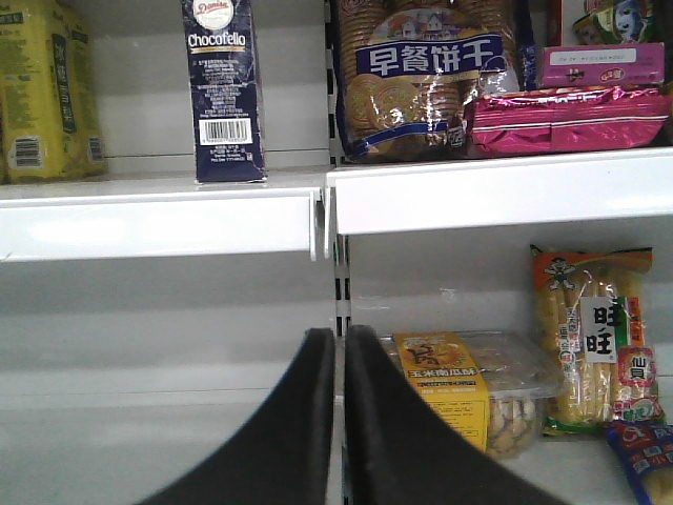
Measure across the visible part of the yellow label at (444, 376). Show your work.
True span ≈ 14.9 cm
Endpoints: (420, 333), (485, 449)
Span in pixels = sqrt((485 - 420)^2 + (449 - 333)^2) = 133 px
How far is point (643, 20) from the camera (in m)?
0.479
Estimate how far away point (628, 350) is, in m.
0.558
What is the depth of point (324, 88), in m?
0.599
